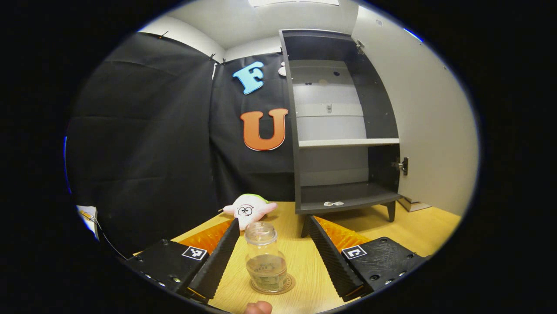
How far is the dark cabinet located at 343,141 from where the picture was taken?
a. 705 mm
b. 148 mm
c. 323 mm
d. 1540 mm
c
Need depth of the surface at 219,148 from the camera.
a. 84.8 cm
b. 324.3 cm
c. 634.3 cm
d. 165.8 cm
a
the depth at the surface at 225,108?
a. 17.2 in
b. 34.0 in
b
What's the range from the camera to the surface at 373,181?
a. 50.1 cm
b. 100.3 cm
a
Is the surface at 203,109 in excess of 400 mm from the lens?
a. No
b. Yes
b
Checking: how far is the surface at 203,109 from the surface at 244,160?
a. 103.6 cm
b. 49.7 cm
b
